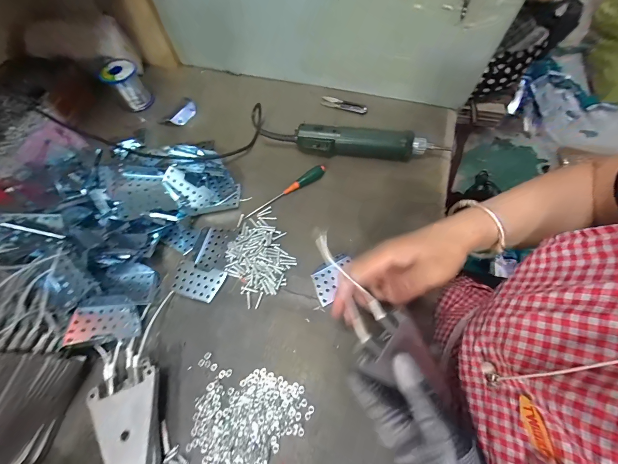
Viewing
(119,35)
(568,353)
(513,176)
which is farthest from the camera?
(513,176)

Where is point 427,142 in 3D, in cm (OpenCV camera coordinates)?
(18.9, -14.3, 42.7)

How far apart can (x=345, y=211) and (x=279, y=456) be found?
0.979 feet

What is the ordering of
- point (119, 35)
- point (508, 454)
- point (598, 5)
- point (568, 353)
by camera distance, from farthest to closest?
point (598, 5) > point (119, 35) > point (508, 454) > point (568, 353)

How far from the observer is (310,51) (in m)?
0.560

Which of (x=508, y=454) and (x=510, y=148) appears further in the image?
(x=510, y=148)

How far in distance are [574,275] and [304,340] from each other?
0.269m

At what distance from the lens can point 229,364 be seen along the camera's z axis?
318mm

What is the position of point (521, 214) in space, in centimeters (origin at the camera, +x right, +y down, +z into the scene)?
(23.1, -1.9, 29.0)

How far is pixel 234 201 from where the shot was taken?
41.7cm

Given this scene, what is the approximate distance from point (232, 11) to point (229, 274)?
0.496 m

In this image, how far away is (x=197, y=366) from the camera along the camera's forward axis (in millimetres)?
318

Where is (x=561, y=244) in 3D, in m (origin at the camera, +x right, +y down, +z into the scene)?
(0.227, 0.011, 0.239)

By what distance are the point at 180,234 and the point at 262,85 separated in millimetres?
321

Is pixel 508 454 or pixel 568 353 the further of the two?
pixel 508 454

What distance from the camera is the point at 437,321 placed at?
0.417 metres

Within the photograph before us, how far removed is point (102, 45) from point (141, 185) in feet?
1.061

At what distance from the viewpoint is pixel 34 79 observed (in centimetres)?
49.1

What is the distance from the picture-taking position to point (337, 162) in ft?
1.458

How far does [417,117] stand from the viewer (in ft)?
1.664

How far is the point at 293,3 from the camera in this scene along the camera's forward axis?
1.599 ft

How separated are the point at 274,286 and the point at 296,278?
0.103 ft

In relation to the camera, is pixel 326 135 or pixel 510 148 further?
pixel 510 148
